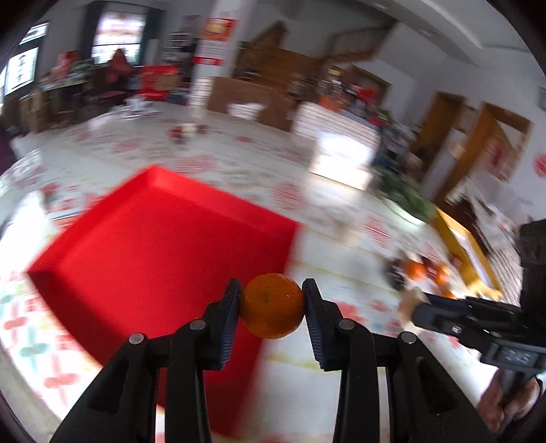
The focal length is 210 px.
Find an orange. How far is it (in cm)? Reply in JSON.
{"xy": [272, 306], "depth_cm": 10.3}
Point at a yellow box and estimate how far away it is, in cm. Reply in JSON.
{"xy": [446, 225], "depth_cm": 47.7}
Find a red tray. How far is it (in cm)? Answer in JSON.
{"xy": [143, 262], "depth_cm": 18.6}
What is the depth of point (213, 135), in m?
0.486
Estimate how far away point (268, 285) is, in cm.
11.3
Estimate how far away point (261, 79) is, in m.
3.017
